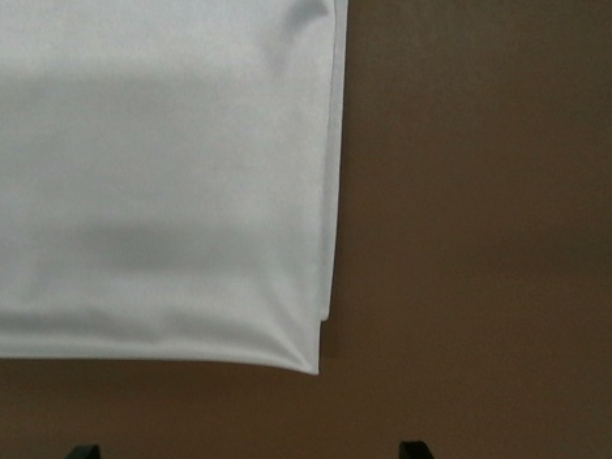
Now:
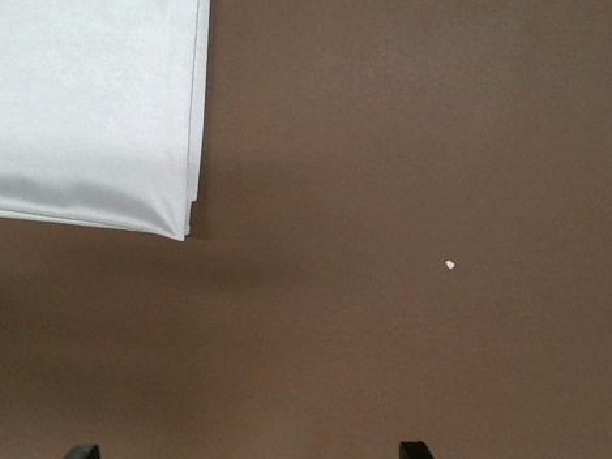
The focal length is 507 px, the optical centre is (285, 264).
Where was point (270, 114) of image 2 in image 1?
[427, 197]
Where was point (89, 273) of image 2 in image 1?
[186, 409]
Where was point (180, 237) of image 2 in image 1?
[312, 369]
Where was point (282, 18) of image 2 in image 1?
[446, 68]
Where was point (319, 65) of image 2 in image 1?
[496, 128]
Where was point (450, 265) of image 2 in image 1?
out of view
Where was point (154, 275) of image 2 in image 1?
[271, 405]
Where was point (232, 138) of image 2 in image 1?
[375, 233]
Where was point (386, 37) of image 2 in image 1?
[593, 82]
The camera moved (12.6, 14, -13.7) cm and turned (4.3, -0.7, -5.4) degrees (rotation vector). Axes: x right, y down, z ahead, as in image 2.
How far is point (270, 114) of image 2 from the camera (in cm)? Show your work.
In image 1: (427, 197)
Lens distortion: small
Without the rotation = (427, 197) rotated by (-4.3, 0.7, 5.4) degrees = (437, 249)
Parallax in x = 437 - 270 = 167 px
Pixels from centre = 437 - 285 = 152 px
Depth = (focal length × move right - pixels from centre × move ahead) / parallax = (507 × 12.6 - 152 × (-13.7)) / 167 = (6388.2 - (-2082.4)) / 167 = 8470.6 / 167 = 50.7 cm
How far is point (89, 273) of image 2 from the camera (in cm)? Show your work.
In image 1: (186, 409)
Lens distortion: small
Without the rotation = (186, 409) rotated by (-4.3, 0.7, 5.4) degrees = (175, 441)
Parallax in y = 441 - 273 = 168 px
Pixels from centre = 441 - 264 = 177 px
Depth = (focal length × move down - pixels from centre × move ahead) / parallax = (507 × 14 - 177 × (-13.7)) / 168 = (7098 - (-2424.9)) / 168 = 9522.9 / 168 = 56.7 cm
